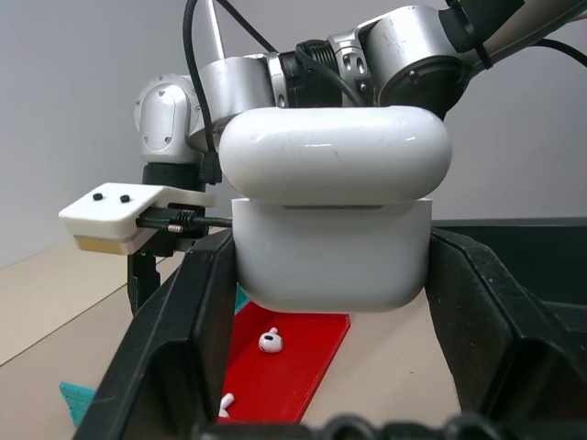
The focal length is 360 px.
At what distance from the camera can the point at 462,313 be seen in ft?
0.24

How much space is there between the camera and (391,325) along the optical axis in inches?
10.61

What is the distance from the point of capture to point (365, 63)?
0.825 feet

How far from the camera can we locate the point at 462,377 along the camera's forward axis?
7.2 centimetres

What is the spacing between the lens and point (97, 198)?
19.6 centimetres

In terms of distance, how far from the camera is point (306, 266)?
0.09 meters

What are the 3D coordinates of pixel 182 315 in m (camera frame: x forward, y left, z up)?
(0.062, 0.019, -0.016)

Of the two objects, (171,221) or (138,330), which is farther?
(171,221)

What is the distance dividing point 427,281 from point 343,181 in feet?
0.12

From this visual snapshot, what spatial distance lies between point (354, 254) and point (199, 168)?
0.20 metres

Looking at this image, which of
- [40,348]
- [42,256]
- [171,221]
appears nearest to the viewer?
[171,221]

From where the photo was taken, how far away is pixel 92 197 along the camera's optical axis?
199 millimetres

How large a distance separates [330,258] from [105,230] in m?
0.14

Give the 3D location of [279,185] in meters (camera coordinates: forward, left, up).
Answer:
(0.076, 0.003, 0.007)

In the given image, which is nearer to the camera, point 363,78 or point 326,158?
point 326,158

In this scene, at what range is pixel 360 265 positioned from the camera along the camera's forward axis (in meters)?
0.09

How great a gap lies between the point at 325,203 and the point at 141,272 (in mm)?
187

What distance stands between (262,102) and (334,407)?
0.20 metres

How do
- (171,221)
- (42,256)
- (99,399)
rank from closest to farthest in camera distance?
(99,399)
(171,221)
(42,256)

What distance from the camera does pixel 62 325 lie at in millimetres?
380

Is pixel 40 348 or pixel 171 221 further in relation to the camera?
pixel 40 348

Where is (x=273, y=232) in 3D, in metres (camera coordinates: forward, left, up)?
(0.087, 0.005, -0.003)

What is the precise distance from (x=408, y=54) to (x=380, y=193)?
20.0cm
